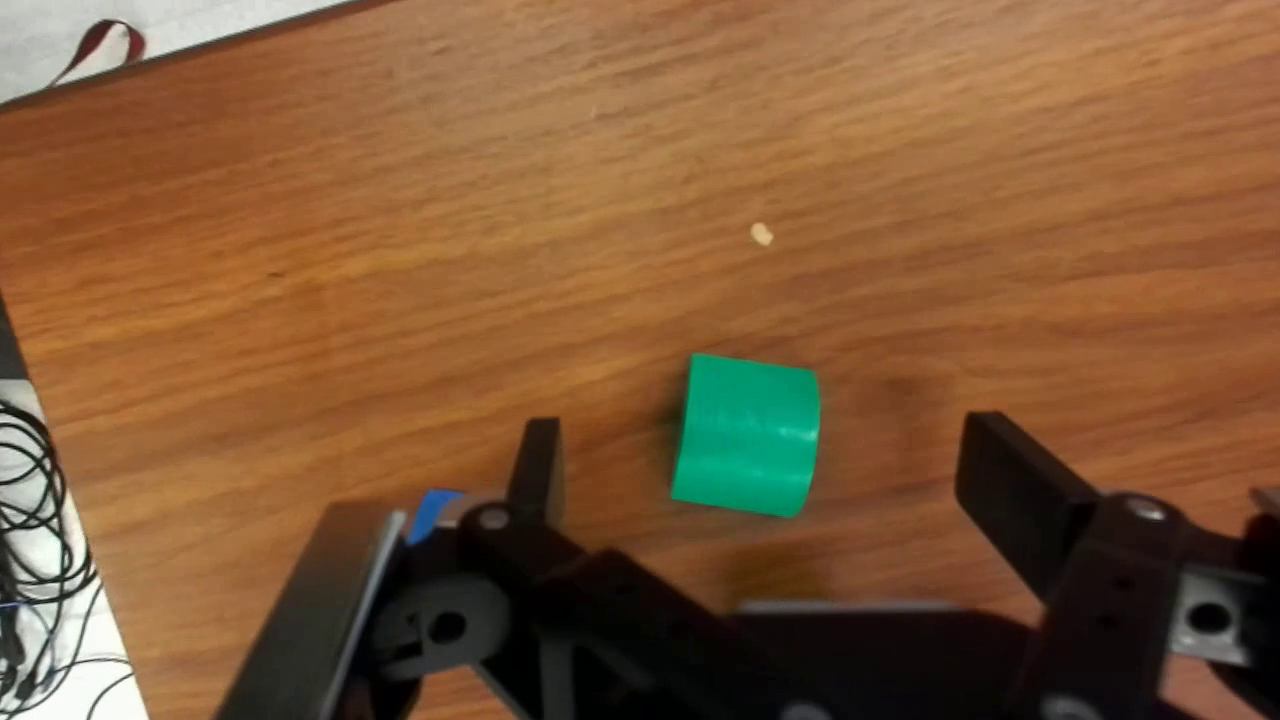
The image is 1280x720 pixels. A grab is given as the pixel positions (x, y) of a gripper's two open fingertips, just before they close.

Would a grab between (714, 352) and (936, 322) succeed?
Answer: No

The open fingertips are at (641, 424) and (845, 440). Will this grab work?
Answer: Yes

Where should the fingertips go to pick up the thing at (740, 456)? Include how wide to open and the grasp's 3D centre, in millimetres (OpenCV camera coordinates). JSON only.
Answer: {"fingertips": [[636, 418], [851, 445]], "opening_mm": 54, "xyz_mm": [25, 18, 183]}

